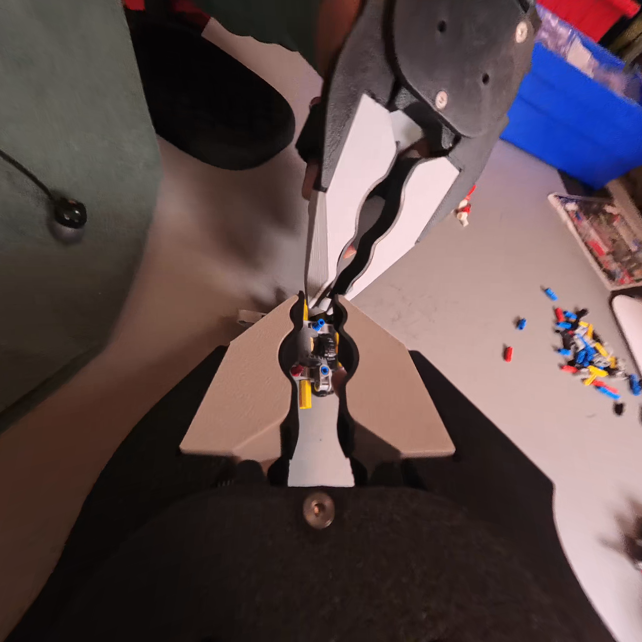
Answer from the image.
**Question:** Looking at this photo, what's the depth of the point at 123,458?
**Answer:** 2.4 in

**Question:** Is the point at 65,294 nearer to the camera than the point at 552,34, or the other way round?
**Answer:** The point at 65,294

**Question:** Give the depth of the point at 52,438 relative to the camera.
**Answer:** 5.2 in

